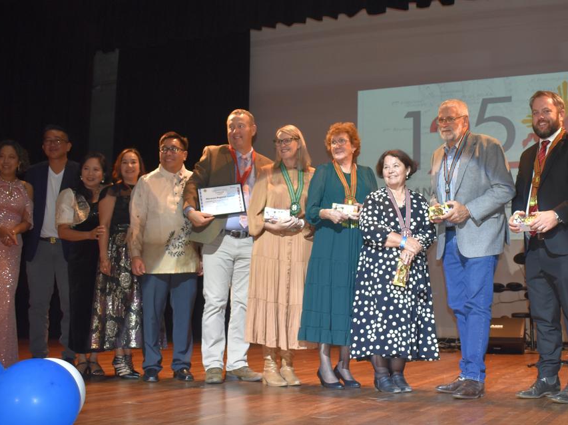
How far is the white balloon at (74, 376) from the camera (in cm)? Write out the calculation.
Edge pixels: (45, 358), (80, 411)
Actual span ≈ 18.5 cm
Span in pixels = √((80 − 45)² + (411 − 358)²) = 64 px
Focal length ≈ 700 px
Distance from the camera = focal length × actual span / span in pixels = 700 × 18.5 / 64 = 202.3 cm
